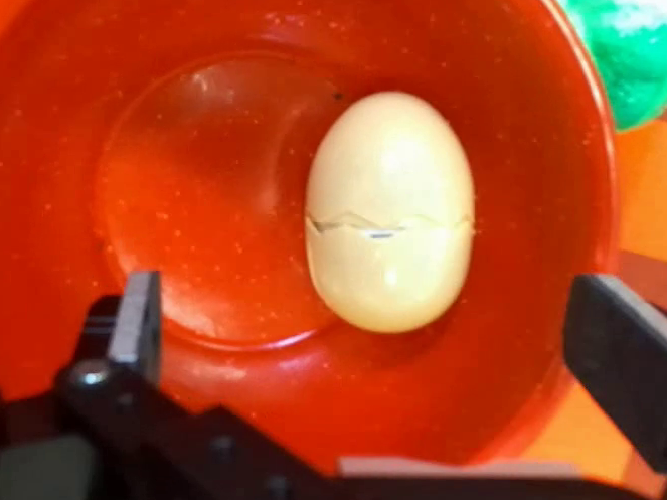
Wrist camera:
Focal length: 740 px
Q1. How wide does the egg measure?
A. 23 mm B. 153 mm C. 43 mm D. 82 mm
A1. C. 43 mm

Q2. How long is the egg in reality?
A. 31 mm B. 64 mm
A2. B. 64 mm

Q3. Give the depth of the egg relative to the camera.
A. 39 mm B. 86 mm C. 186 mm D. 406 mm
A3. C. 186 mm

